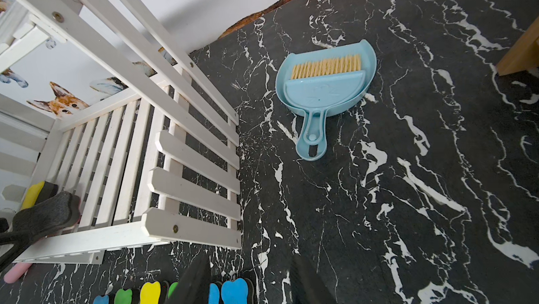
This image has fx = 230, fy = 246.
**What is the projected distance from the fingertips to the yellow foam eraser seen at (150, 291) along the approach direction?**
Approx. 137 millimeters.

**If I wanted my jaws lined up with the yellow foam eraser seen at (150, 291), how far would I slide sideways?**
145 millimeters left, roughly.

**How much up or down, in end-effector terms, separates the jaws' aim from the yellow foam eraser seen at (150, 291)?**
Estimate: 244 millimeters down.

